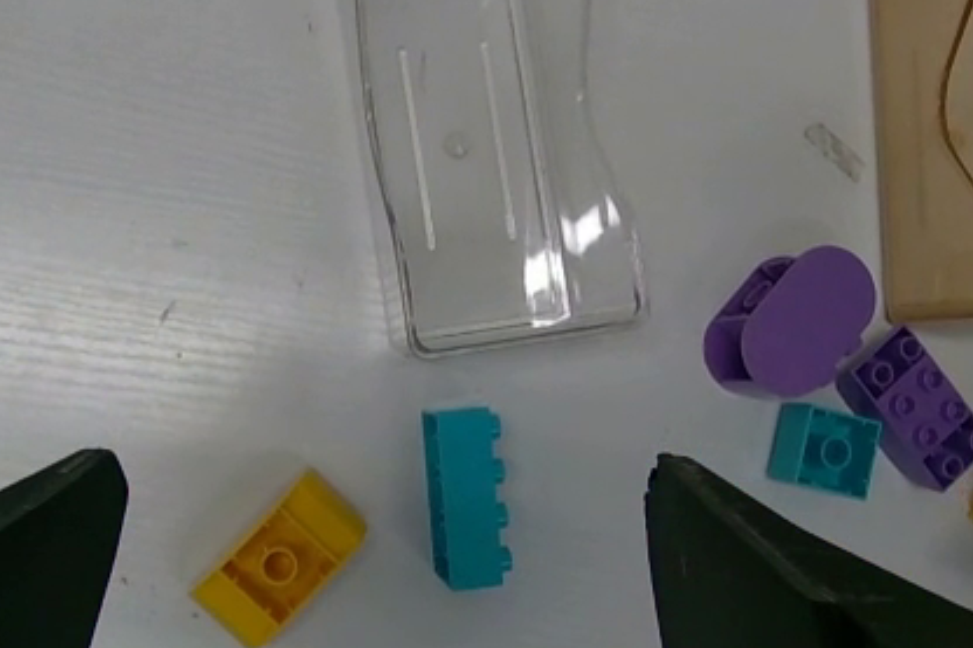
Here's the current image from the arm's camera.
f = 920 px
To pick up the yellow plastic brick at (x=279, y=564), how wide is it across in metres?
about 0.031 m
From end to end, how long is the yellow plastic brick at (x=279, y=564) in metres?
about 0.060 m
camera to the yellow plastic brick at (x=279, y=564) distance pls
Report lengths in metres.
about 0.324 m
